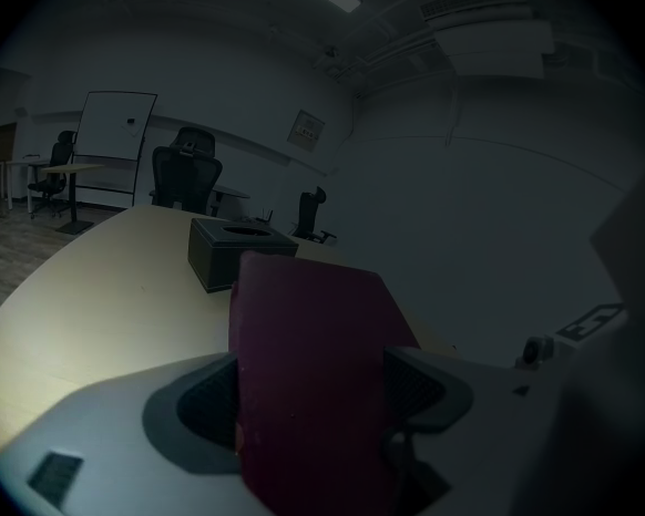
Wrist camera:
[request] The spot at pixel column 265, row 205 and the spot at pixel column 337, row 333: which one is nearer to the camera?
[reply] the spot at pixel column 337, row 333
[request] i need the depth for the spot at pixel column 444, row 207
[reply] 124 cm
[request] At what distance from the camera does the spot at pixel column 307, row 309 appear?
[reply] 10 cm
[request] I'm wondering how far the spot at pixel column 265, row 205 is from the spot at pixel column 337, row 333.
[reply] 279 cm
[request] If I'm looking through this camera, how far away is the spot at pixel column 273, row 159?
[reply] 230 cm
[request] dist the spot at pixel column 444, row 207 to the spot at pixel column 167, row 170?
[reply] 212 cm
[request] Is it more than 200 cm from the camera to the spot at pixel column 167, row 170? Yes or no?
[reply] no
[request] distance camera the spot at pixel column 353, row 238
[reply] 208 cm
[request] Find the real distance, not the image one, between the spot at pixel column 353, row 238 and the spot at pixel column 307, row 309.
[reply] 204 cm
